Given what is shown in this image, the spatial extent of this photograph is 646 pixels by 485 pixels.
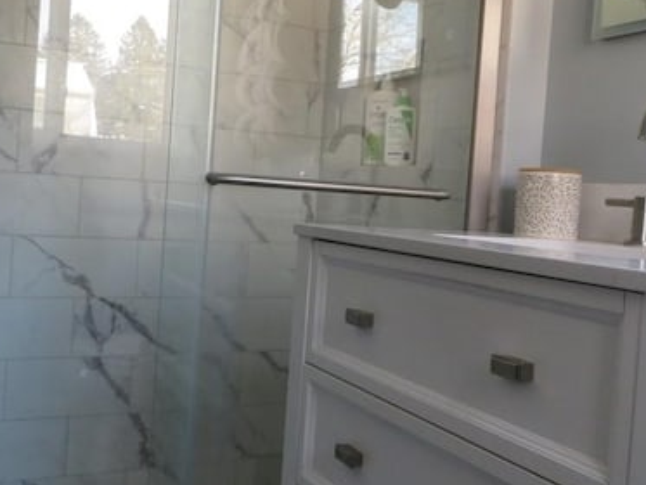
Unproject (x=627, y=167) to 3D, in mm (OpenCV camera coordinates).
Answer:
(566, -140, 1460)

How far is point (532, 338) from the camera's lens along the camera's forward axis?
838 millimetres

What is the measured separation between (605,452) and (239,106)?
1.32 m

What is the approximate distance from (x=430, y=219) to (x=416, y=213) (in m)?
0.03

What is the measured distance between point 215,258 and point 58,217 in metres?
0.68

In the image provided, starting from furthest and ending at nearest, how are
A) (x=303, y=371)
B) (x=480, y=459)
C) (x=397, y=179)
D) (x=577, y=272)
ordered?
(x=397, y=179)
(x=303, y=371)
(x=480, y=459)
(x=577, y=272)

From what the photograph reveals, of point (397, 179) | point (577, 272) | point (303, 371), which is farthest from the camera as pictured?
point (397, 179)

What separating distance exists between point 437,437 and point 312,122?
47.7 inches

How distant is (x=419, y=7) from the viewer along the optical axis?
1.95 metres

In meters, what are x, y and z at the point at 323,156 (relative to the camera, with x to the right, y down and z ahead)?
(0.00, -0.22, 1.99)

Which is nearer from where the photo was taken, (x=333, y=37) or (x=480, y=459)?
(x=480, y=459)

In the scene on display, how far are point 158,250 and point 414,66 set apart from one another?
91 cm

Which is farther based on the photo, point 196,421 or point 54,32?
point 54,32

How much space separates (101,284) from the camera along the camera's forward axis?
224cm

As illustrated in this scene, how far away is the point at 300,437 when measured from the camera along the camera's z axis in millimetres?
1288

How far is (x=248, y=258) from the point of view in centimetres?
180

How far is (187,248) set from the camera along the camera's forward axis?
1.65 metres

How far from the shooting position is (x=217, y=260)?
1730 millimetres

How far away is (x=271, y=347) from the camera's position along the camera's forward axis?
182 centimetres

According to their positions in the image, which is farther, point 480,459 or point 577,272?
point 480,459

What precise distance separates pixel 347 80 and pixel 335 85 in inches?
1.4

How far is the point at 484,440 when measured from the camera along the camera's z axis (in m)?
0.89

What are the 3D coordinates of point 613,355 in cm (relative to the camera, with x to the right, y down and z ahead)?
(27, 10, 73)
